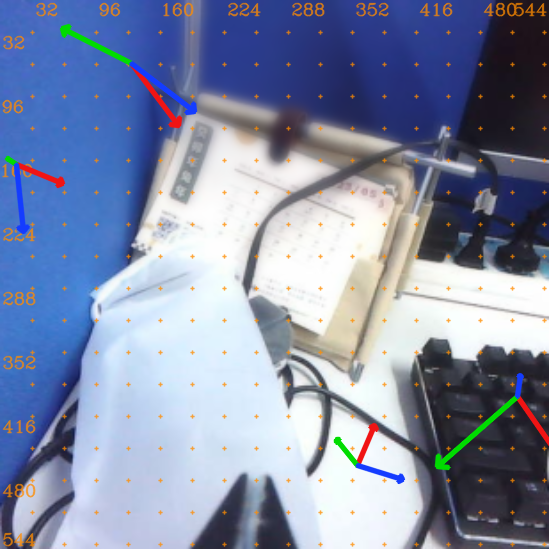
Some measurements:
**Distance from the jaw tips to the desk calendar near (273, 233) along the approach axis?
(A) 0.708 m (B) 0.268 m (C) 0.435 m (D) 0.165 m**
B

